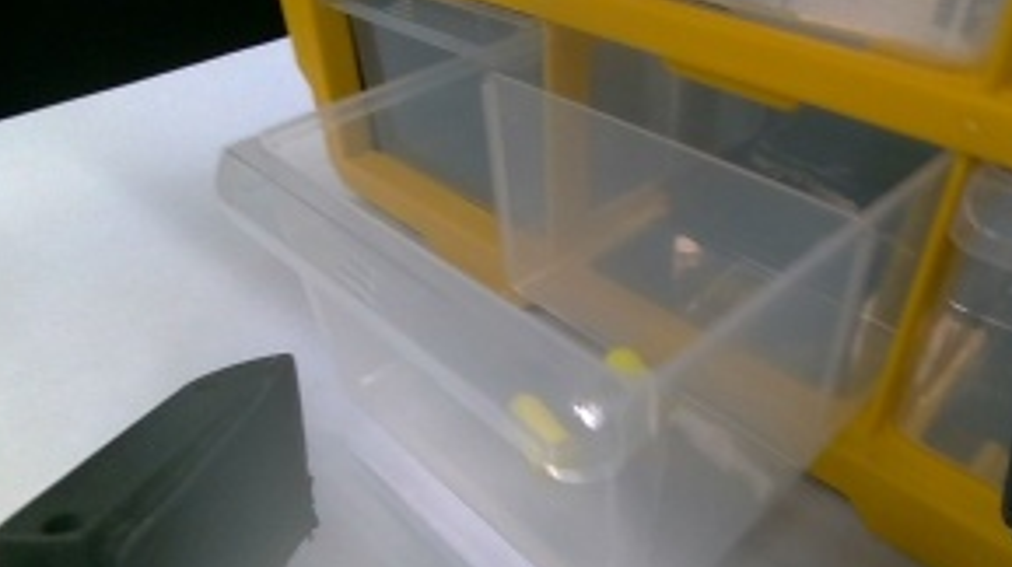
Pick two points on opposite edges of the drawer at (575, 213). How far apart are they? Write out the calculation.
Real size ≈ 13.5 cm
Endpoints: (422, 74), (824, 439)
Size in pixels = sqrt((824 - 422)^2 + (439 - 74)^2) = 543 px
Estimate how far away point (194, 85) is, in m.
0.45
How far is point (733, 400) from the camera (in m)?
0.13
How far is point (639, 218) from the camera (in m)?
0.20
